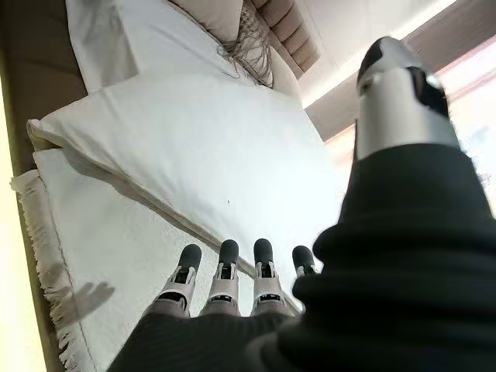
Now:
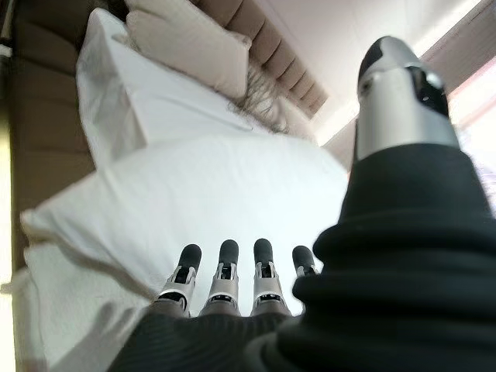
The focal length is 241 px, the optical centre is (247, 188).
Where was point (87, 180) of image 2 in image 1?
[89, 96]
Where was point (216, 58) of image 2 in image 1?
out of view
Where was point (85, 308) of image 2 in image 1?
[92, 203]
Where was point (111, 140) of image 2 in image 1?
[102, 65]
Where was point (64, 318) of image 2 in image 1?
[74, 208]
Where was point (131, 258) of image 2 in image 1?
[132, 167]
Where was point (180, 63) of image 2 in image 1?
out of view
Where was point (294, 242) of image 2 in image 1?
[266, 176]
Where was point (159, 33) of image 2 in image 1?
out of view
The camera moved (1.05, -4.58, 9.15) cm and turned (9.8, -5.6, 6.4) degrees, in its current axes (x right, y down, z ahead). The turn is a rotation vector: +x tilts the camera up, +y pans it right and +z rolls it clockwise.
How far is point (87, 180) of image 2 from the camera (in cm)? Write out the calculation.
Match in image 1: (89, 96)
Lens distortion: small
With the camera's turn undone = (89, 96) rotated by (-9.8, 5.6, -6.4) degrees = (120, 159)
Disparity in x = 120 - 87 = 33 px
Pixels from centre = 120 - 247 = -127 px
Depth = (focal length * move right - pixels from centre * move ahead) / disparity = (241 * 1.05 - (-127) * 9.15) / 33 = (253.05 - (-1162.05)) / 33 = 1415.1 / 33 = 42.9 cm
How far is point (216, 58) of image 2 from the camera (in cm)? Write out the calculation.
Match in image 1: out of view, so can't triangulate
Estimated depth ~ 115.0 cm
